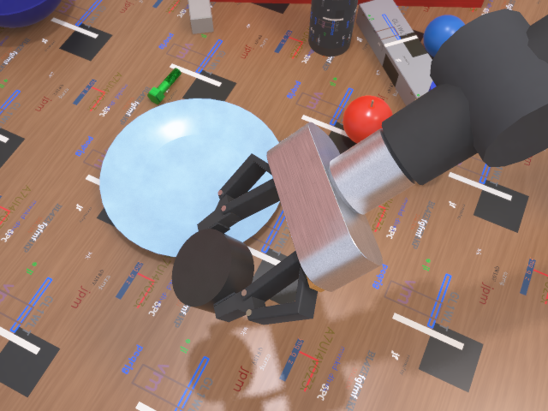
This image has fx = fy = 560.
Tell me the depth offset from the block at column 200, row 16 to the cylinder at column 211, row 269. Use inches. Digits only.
-13.9

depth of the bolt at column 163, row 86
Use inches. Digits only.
28.3

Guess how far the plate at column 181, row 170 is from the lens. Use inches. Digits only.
26.4

